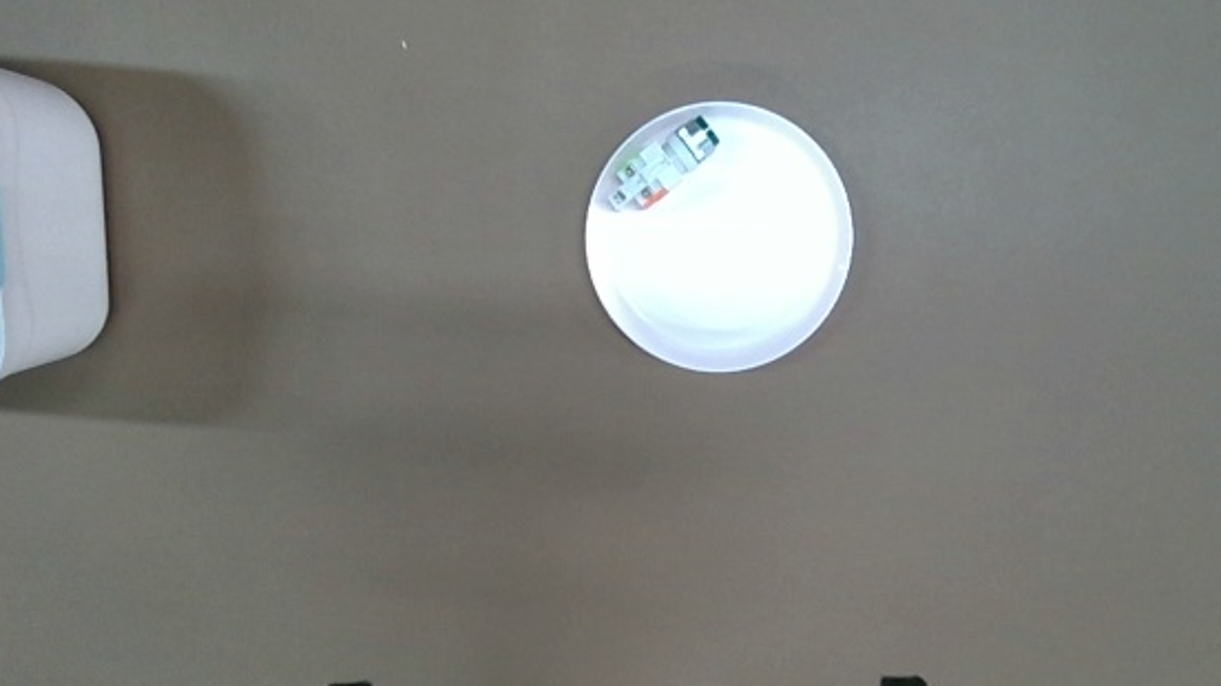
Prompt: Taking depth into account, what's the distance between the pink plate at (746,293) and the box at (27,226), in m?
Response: 0.461 meters or so.

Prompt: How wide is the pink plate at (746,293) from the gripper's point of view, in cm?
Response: Somewhere near 18.6 centimeters.

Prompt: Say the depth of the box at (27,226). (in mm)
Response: Close to 525 millimeters.

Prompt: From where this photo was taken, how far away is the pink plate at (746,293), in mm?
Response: 613 millimeters.

